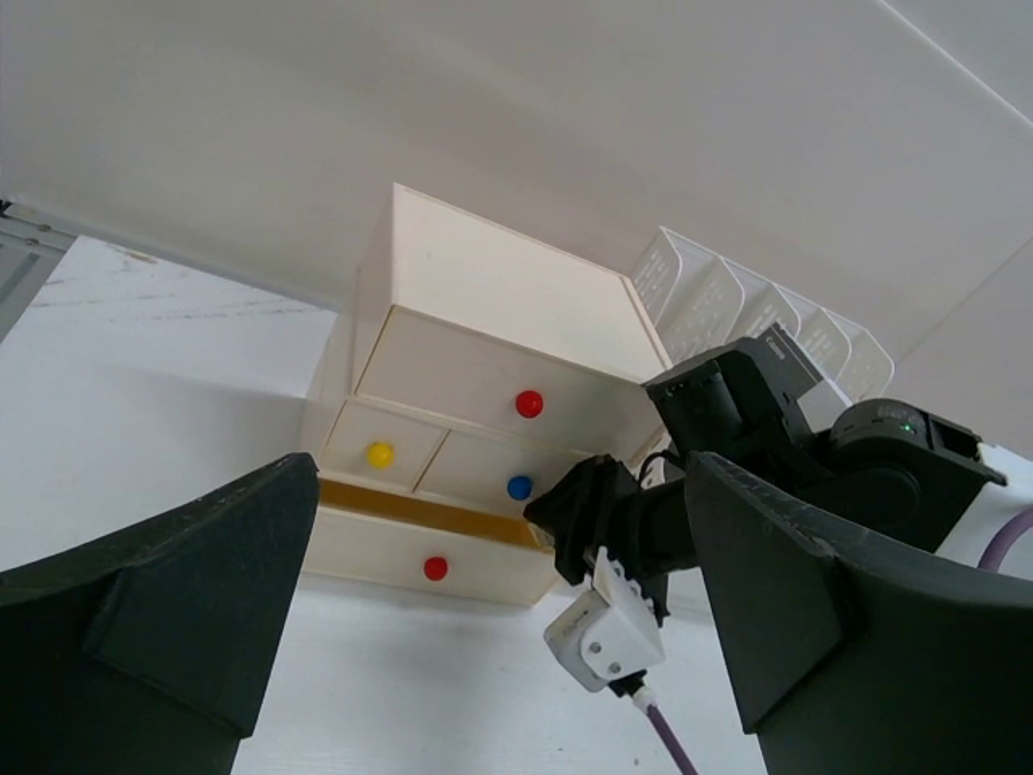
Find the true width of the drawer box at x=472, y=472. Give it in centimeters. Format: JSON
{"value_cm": 9.8}
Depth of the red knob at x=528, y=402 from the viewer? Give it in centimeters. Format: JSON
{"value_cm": 42.9}
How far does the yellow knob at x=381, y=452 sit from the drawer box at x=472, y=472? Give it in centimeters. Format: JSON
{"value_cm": 7.2}
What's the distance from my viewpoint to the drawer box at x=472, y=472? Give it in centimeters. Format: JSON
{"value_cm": 47.7}
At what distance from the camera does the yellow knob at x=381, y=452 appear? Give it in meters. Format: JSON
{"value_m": 0.441}
